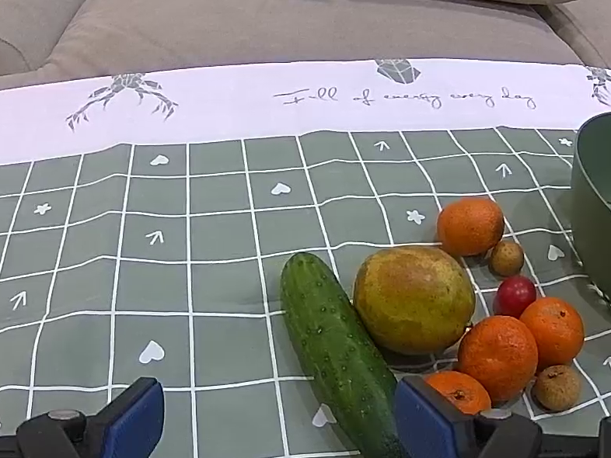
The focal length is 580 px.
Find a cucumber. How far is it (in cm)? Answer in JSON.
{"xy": [340, 362], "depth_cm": 29.0}
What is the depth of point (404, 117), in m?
0.520
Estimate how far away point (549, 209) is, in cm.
42.2
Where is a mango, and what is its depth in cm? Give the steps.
Location: (414, 300)
Opposite edges: (387, 249), (444, 349)
Apparent size = sqrt((444 - 387)^2 + (349 - 249)^2) = 115 px
Real size: about 6.3 cm
Distance from the camera = focal length * real size / apparent size = 580 * 6.3 / 115 = 31.8 cm
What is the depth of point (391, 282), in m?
0.299
